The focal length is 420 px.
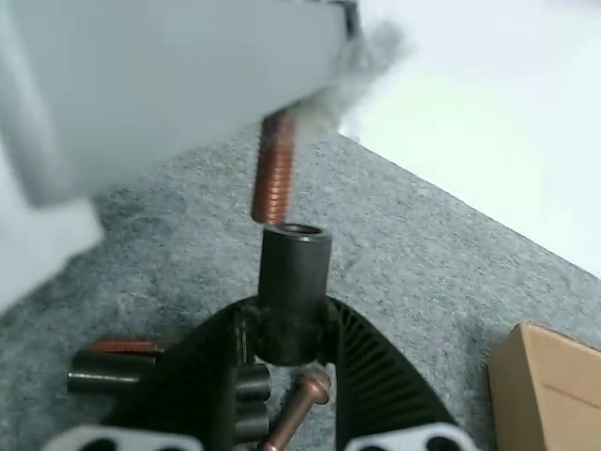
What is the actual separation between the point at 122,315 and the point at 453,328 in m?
0.209

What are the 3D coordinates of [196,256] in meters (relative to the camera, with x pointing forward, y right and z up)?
(0.265, -0.072, -0.019)

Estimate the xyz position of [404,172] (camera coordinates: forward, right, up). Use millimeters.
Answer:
(452, 99, 57)

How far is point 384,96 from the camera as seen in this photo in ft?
1.429

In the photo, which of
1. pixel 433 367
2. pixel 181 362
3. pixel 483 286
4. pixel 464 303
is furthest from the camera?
pixel 483 286

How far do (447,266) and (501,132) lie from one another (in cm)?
14.7

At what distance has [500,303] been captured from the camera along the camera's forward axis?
13.08 inches

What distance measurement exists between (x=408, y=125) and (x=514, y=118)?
98mm

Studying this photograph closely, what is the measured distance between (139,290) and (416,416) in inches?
7.45

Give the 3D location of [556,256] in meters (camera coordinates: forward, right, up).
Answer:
(0.420, 0.241, -0.030)

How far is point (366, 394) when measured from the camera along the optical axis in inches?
3.50

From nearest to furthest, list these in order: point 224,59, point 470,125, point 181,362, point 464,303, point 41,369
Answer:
point 224,59, point 181,362, point 41,369, point 464,303, point 470,125

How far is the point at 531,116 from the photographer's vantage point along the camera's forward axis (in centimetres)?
38.0

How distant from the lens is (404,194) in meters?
0.415

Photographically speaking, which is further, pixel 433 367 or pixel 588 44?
pixel 588 44

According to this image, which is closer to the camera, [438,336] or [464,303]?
[438,336]

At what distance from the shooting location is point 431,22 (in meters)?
0.384

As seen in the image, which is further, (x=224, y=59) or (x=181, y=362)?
(x=181, y=362)

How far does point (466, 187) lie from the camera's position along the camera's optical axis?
1.435 feet

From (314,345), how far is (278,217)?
0.039m

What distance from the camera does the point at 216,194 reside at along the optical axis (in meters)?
0.320

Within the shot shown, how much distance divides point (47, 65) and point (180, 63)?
1.6 cm

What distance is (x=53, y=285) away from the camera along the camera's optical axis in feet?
0.716
